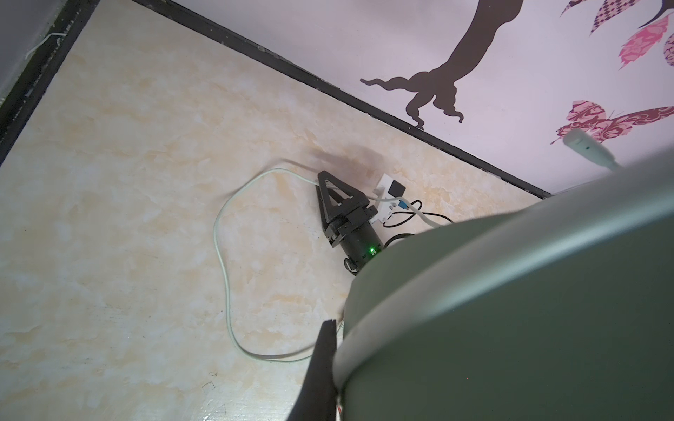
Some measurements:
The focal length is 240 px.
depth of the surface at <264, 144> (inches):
15.7
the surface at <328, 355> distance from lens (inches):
2.9
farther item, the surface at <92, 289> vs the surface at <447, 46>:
surface at <447, 46>
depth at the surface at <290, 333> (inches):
14.4
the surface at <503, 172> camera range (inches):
26.5
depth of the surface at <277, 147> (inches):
16.0
